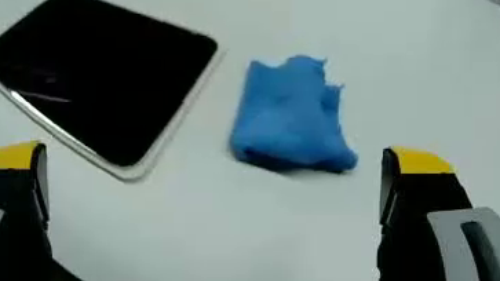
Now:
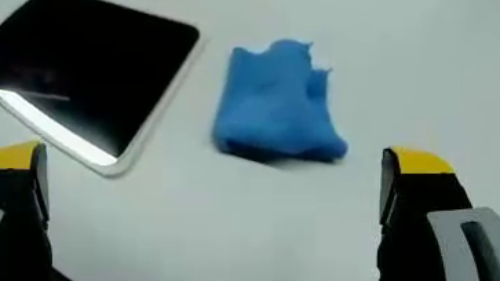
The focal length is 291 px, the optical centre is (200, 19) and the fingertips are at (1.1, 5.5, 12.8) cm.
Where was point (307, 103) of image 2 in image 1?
[321, 117]
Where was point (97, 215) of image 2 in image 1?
[111, 217]
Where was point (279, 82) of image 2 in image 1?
[294, 96]
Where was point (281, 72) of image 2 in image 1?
[297, 86]
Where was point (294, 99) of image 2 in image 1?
[308, 113]
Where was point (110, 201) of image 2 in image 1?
[124, 204]
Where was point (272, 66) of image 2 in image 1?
[287, 80]
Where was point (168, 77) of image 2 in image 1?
[187, 86]
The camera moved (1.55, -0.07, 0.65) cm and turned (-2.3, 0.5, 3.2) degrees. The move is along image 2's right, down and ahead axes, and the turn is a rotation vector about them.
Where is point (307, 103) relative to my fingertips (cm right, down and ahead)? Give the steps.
In image 1: (321, 117)
Lens distortion: too large to triangulate
Depth by eye ≈ 19.4 cm
Right of the camera ≈ 7.7 cm
Down from the camera ≈ 6.1 cm
Offset = (right, down, depth) - fingertips = (7.7, 6.1, 19.4) - (1.1, 5.5, 12.8) = (6.6, 0.6, 6.6) cm
Between the fingers? no
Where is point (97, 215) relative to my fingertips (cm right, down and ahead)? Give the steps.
In image 1: (111, 217)
Lens distortion: too large to triangulate
Depth by eye ≈ 14.8 cm
Right of the camera ≈ -6.7 cm
Down from the camera ≈ 12.7 cm
Offset = (right, down, depth) - fingertips = (-6.7, 12.7, 14.8) - (1.1, 5.5, 12.8) = (-7.8, 7.2, 2.0) cm
Between the fingers? no
